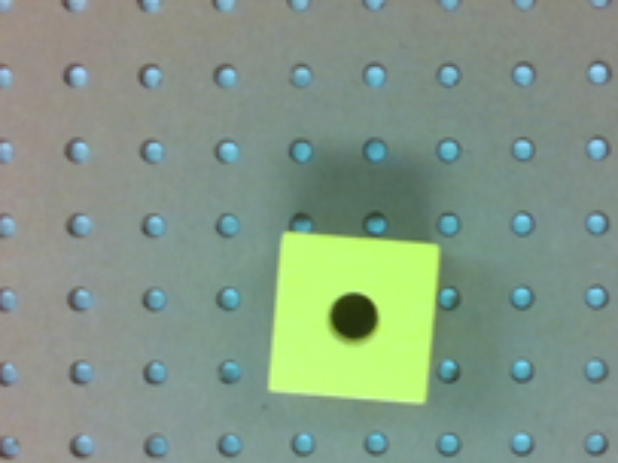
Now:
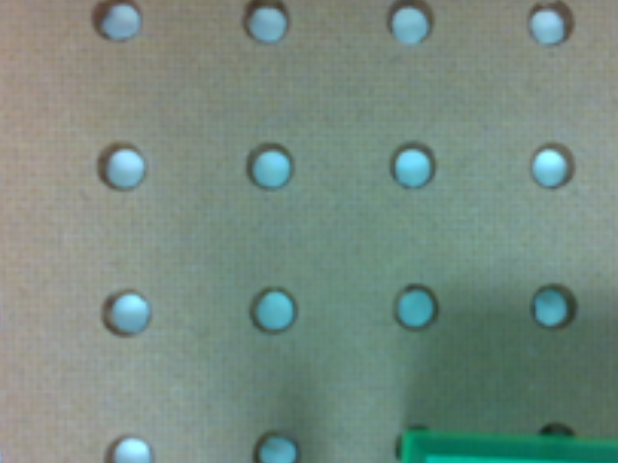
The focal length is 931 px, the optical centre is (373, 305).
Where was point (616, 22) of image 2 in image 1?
out of view
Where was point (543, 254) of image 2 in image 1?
out of view
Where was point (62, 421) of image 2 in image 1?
out of view
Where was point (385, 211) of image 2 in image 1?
out of view
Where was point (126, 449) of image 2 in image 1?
out of view
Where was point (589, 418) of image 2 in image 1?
out of view
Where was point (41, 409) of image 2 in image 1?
out of view
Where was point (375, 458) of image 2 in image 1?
out of view
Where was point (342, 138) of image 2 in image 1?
out of view
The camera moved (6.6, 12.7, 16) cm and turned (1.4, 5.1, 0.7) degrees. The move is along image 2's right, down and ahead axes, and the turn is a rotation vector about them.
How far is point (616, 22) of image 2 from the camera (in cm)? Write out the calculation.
Match in image 1: out of view, so can't triangulate
Depth ≈ 16.4 cm
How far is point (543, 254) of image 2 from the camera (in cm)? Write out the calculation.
Match in image 1: out of view, so can't triangulate
Depth ≈ 16.4 cm
